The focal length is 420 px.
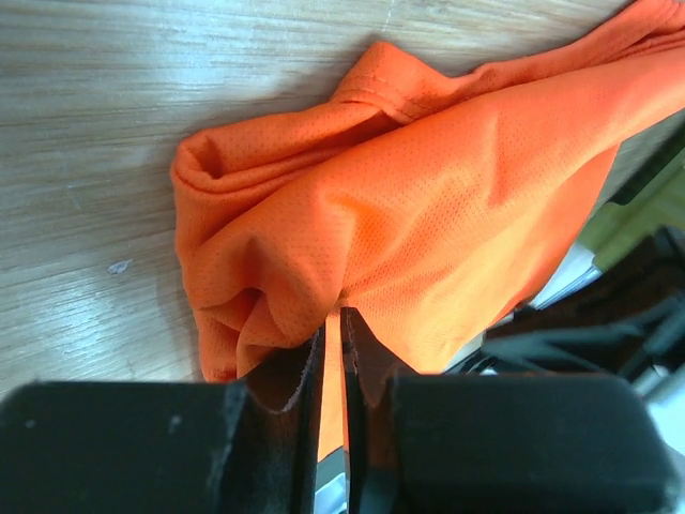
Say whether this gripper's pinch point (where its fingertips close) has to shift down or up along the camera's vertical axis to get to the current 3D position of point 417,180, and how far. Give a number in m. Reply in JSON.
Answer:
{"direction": "up", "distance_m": 0.038}

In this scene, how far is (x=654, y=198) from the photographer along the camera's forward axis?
372mm

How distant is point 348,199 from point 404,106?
0.028 metres

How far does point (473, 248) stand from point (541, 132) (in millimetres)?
50

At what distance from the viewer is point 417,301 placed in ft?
0.545

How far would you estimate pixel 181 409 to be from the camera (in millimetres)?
32

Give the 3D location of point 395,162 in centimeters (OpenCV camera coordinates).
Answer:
(1.3, -2.4, 10.3)

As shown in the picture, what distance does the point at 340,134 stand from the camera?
0.323ft

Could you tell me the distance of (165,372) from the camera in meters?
0.128

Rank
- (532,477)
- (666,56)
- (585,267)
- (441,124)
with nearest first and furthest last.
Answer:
(532,477) < (441,124) < (666,56) < (585,267)

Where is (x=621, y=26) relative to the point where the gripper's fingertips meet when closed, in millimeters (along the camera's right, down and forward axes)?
(104, -103, 1)

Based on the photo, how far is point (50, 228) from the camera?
75 millimetres

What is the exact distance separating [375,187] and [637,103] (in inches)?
4.15

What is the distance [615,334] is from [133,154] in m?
0.266

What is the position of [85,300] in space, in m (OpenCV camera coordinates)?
(-0.056, 0.009, 0.090)

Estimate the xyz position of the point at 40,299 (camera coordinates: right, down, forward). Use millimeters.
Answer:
(-61, 8, 83)

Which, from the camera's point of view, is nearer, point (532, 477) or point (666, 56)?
point (532, 477)

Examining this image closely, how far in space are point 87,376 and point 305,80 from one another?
91 mm

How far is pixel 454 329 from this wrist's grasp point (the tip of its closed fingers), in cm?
9.4

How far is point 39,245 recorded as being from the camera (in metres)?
0.075

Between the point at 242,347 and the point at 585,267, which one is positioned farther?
the point at 585,267

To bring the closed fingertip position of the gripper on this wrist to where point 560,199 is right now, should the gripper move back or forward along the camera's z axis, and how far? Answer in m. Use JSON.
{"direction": "forward", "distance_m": 0.060}

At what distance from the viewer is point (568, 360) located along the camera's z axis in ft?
0.899

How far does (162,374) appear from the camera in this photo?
0.128 m

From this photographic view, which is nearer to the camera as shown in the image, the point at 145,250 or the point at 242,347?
the point at 145,250

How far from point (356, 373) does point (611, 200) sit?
409 mm

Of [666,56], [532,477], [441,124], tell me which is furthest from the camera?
[666,56]
